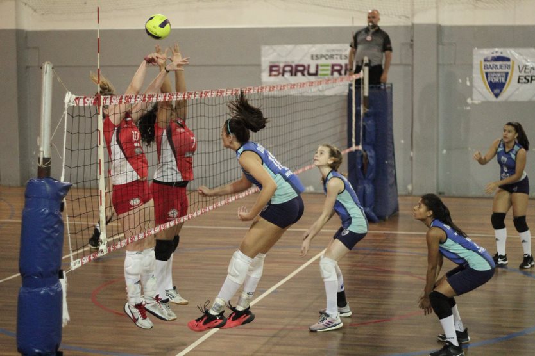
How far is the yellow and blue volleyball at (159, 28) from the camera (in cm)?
1167.5
